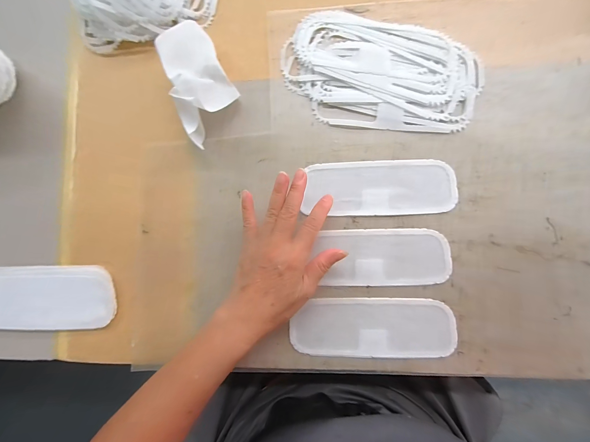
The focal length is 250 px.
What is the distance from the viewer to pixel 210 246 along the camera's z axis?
323 millimetres

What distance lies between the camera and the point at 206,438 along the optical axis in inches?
11.07

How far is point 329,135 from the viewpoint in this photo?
0.320 metres

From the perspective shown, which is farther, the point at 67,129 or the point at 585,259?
the point at 67,129

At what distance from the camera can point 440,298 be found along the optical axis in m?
0.296

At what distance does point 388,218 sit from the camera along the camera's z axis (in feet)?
1.013

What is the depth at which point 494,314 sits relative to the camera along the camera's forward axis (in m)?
0.292

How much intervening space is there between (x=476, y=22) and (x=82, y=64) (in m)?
0.530

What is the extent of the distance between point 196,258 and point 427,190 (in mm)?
299

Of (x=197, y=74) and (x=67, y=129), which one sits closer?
(x=197, y=74)

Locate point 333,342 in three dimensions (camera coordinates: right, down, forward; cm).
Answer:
(4.6, 14.6, 30.2)

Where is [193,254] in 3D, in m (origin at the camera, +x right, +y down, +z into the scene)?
(-0.130, 0.044, 0.322)

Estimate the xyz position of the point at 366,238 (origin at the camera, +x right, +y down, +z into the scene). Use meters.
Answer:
(0.088, 0.021, 0.308)

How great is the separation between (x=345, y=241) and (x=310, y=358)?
0.489 ft

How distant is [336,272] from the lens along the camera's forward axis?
1.013ft

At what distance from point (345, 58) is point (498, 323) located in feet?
1.200

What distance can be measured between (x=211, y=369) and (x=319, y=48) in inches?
14.99

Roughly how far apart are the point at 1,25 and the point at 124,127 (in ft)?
2.784

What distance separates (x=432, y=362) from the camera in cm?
29.3

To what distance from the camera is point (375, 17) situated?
320 millimetres
